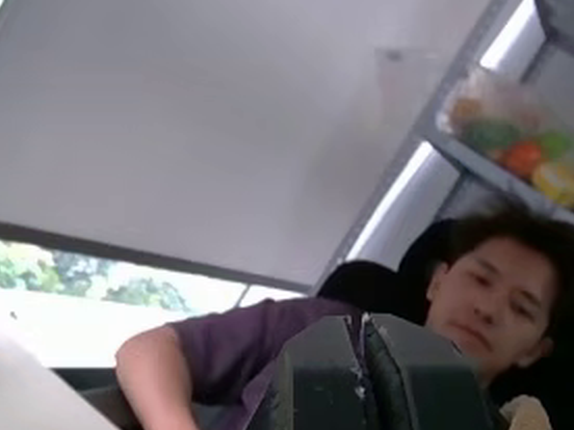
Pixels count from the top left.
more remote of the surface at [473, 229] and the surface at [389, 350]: the surface at [473, 229]
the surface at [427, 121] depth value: 1.641 m
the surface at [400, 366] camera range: 0.077 m
